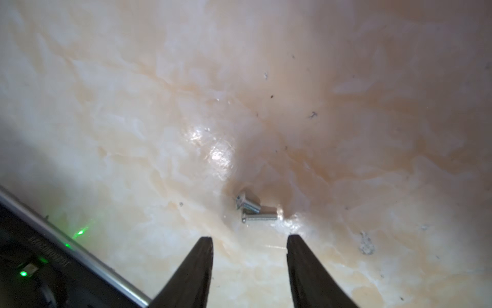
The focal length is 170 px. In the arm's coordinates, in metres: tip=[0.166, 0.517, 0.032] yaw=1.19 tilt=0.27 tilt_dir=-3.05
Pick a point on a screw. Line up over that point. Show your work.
Screw: at (243, 202)
Where the gripper would land: (251, 227)
Error right in the image ≈ -0.005 m
Error up in the image ≈ 0.017 m
Image right, in the arm's axes = (cos(yaw), sin(yaw)) = (cos(1.19), sin(1.19)) = (0.372, 0.928)
Image up, in the arm's axes = (-sin(yaw), cos(yaw)) = (-0.928, 0.372)
Move = error right * image right + error up * image up = -0.005 * (0.372, 0.928) + 0.017 * (-0.928, 0.372) = (-0.018, 0.002) m
New position = tip + move = (0.166, 0.517) + (-0.018, 0.002) = (0.148, 0.519) m
Length of the move = sqrt((-0.018)^2 + 0.002^2) = 0.018 m
Lined up already (within 0.02 m)? 0.018 < 0.02, so yes
